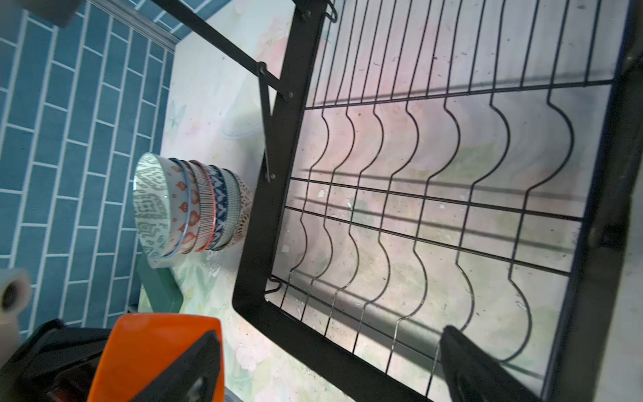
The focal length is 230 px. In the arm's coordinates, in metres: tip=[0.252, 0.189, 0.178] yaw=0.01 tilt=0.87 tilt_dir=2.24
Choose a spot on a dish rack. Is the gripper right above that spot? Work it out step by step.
Dish rack: at (452, 123)
Spot straight below the gripper: (420, 291)
Offset right in the image ≈ 0.042 m
Offset up in the image ≈ 0.148 m
Image right, in the arm's axes = (cos(yaw), sin(yaw)) = (cos(0.01), sin(0.01)) = (1.000, 0.010)
Image up, in the arm's axes = (-sin(yaw), cos(yaw)) = (-0.010, 1.000)
Move = offset right × image right + offset up × image up = 0.042 × (1.000, 0.010) + 0.148 × (-0.010, 1.000) = (0.041, 0.148) m
Target = tip + move = (0.252, 0.189) + (0.041, 0.148) = (0.293, 0.337) m
Length of the move = √(0.041² + 0.148²) = 0.154 m
Lined up (within 0.02 m)? 0.154 ≥ 0.02, so no
